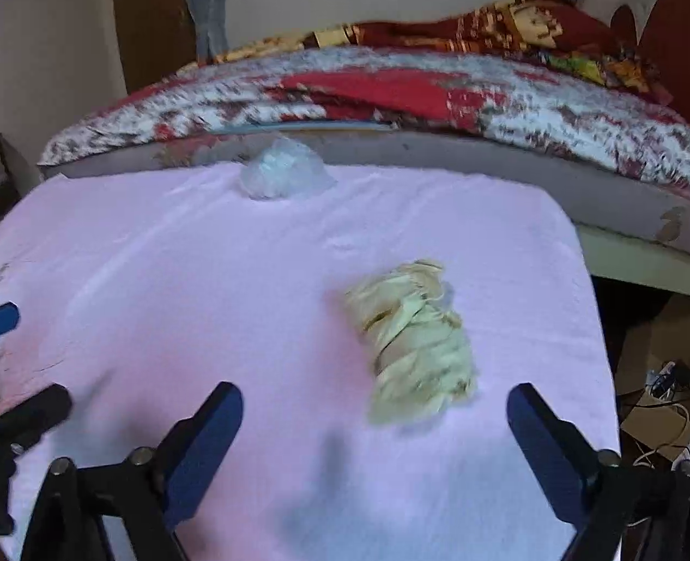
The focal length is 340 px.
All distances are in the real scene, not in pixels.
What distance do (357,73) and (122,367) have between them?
0.524 m

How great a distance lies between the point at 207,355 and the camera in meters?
0.216

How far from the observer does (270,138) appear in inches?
18.05

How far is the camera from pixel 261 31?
154.3cm

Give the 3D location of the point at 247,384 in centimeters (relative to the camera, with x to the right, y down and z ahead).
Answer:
(-6.2, 6.4, 19.7)

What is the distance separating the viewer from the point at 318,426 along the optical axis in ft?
0.572

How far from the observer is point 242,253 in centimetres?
29.3

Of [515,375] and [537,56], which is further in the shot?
[537,56]

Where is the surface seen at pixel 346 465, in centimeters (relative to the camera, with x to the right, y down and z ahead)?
(-0.1, 9.6, 15.6)

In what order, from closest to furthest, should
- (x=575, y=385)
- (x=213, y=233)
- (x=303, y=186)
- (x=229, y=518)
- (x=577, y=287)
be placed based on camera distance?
(x=229, y=518), (x=575, y=385), (x=577, y=287), (x=213, y=233), (x=303, y=186)

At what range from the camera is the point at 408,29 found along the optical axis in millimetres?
1081

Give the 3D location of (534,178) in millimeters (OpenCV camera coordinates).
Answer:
(254, -141, 386)

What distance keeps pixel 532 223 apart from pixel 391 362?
23.0cm

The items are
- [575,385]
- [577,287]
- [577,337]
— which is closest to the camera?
[575,385]

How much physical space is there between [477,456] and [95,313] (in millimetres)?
333

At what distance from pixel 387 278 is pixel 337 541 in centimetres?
15.4

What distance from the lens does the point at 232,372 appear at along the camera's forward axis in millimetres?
205

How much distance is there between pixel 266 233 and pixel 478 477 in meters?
0.265

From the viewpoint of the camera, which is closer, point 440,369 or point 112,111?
point 440,369

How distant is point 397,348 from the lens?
0.515 feet

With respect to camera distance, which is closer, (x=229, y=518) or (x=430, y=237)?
(x=229, y=518)

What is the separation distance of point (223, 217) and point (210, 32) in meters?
1.920

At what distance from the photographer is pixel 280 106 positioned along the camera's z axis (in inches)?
17.32
